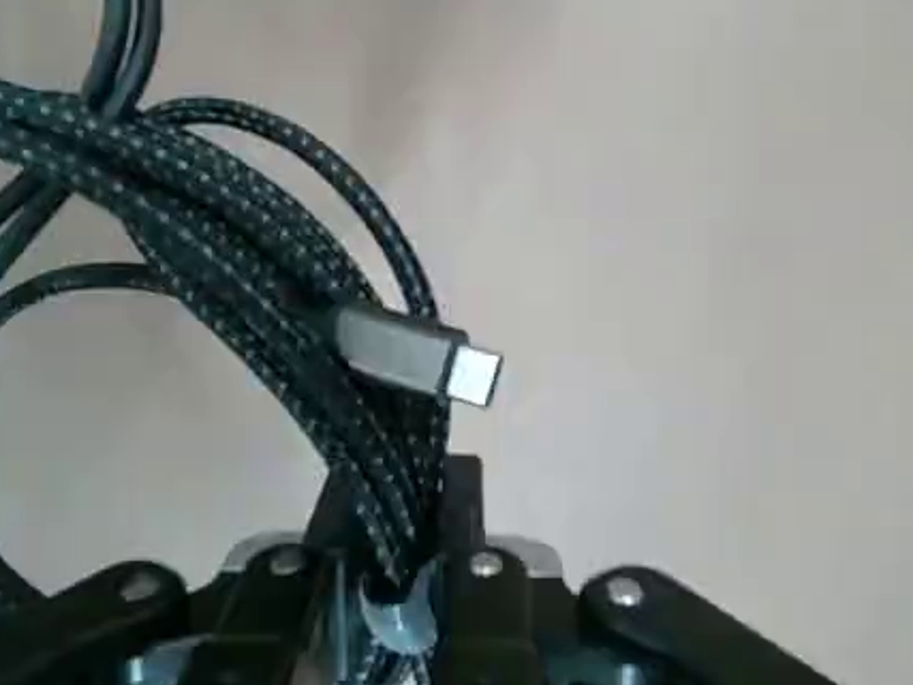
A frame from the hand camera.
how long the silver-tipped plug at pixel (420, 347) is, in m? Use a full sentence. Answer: The maximum extent of the silver-tipped plug at pixel (420, 347) is roughly 0.025m.
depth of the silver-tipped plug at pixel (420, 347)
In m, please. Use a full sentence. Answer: As far as I can tell, the silver-tipped plug at pixel (420, 347) is 0.120m from the camera.
